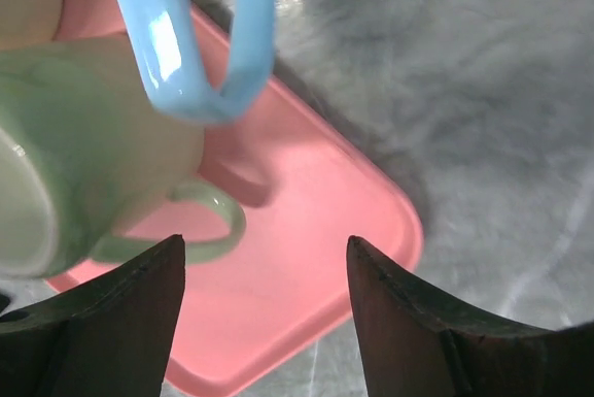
Operator: Which direction, right or left, in the camera's frame, would you tell someone to slide the gripper so it sits level with the cream mug at pixel <0, 6> side to side?
Robot: left
Operator: Swiping the cream mug at pixel <0, 6> toward the gripper: left or right, from the camera's view?
Robot: right
